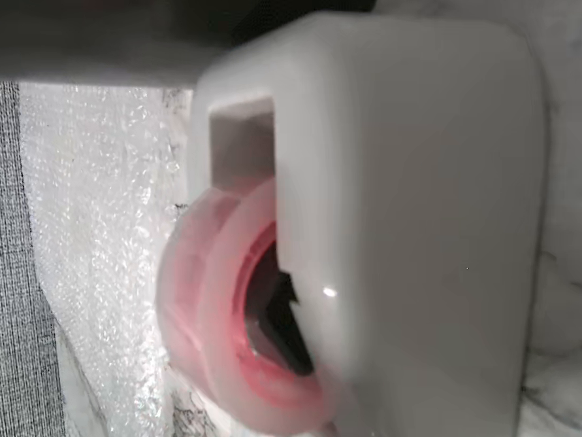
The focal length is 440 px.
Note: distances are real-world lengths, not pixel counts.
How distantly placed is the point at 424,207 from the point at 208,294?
0.04 metres

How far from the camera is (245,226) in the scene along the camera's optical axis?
0.07 meters

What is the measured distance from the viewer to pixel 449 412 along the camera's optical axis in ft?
0.27

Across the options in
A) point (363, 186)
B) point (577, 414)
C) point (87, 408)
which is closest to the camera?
point (363, 186)

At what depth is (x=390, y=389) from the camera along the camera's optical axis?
7.5 centimetres

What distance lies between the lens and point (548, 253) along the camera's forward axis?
89 millimetres

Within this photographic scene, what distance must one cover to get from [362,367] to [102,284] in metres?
0.31

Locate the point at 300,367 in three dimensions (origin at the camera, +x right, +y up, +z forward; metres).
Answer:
(0.001, -0.026, 0.081)

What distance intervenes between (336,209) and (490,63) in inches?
1.38

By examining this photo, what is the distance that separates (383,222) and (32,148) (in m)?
0.60

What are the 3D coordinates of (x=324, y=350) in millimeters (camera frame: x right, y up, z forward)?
(5, -21, 76)

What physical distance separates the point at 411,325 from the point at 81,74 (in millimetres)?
84

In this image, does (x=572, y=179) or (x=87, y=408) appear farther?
(x=87, y=408)

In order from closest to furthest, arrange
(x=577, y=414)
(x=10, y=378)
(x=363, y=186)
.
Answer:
(x=363, y=186), (x=577, y=414), (x=10, y=378)

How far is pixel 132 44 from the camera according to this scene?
9.1 centimetres

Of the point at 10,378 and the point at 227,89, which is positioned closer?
the point at 227,89

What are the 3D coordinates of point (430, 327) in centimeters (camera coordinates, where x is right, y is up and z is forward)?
(2.3, -1.7, 7.7)

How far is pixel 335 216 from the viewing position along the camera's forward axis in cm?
6.8

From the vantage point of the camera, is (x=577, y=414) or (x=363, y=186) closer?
(x=363, y=186)

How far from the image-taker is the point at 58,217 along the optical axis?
0.47 metres

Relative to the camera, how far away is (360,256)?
6.8 cm

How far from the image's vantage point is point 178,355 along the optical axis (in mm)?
81
